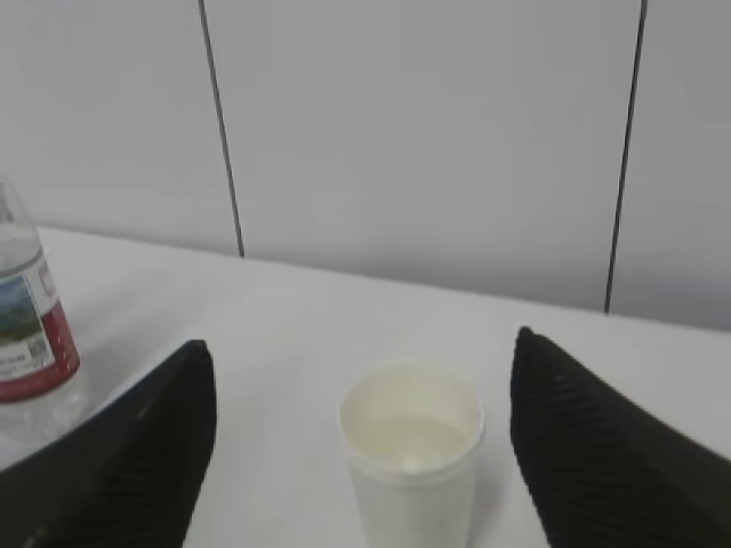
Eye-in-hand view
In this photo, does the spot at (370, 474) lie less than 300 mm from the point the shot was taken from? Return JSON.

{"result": true}

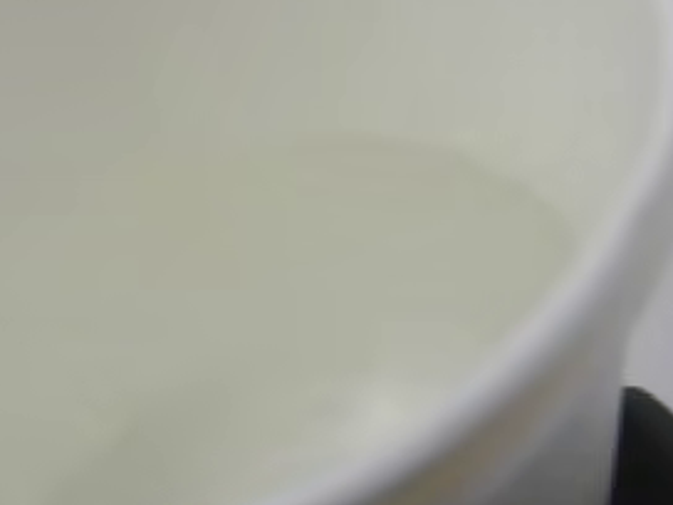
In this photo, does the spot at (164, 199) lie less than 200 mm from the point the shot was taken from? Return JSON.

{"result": true}

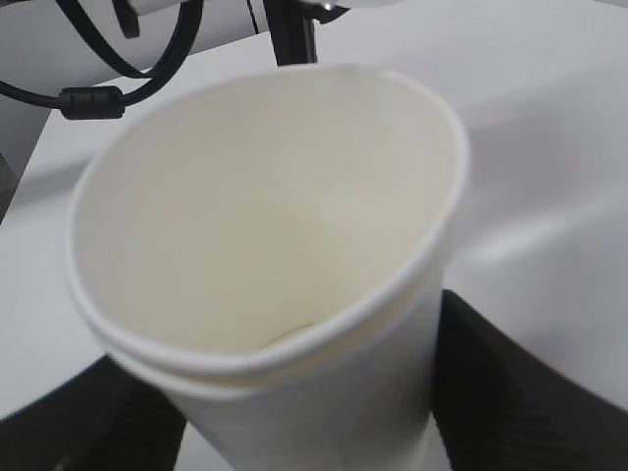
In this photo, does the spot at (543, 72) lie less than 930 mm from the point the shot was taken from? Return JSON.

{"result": true}

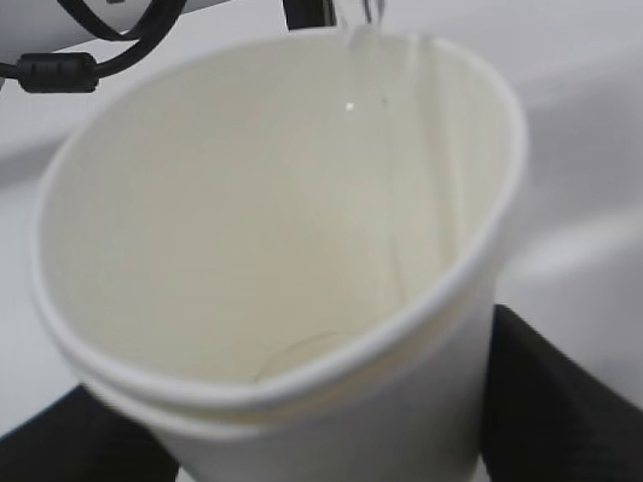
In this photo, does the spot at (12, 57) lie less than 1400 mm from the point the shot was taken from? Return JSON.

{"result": true}

